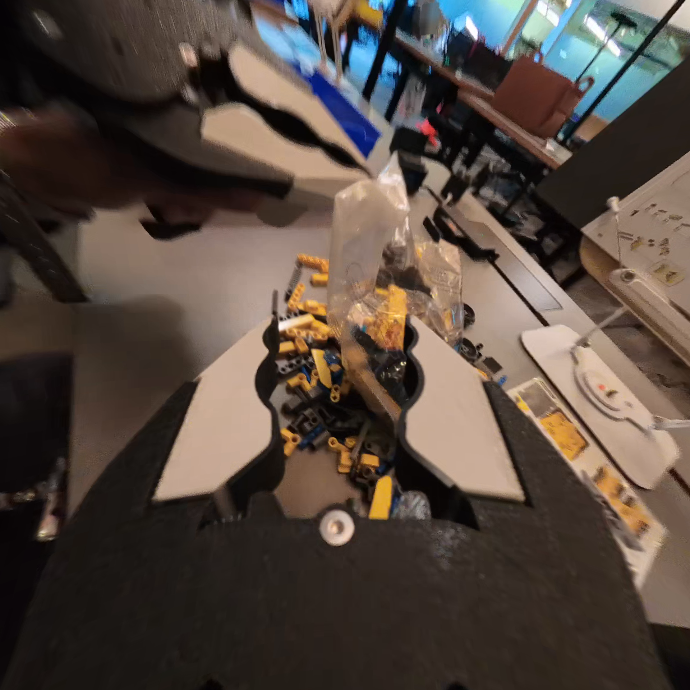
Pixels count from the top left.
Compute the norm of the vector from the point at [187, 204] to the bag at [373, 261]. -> The distance is about 113 mm.
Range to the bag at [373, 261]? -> The depth is 167 mm.
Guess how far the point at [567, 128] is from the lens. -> About 4537 mm from the camera.
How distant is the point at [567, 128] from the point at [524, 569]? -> Around 6622 mm.
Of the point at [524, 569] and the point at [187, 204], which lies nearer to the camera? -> That would be the point at [524, 569].
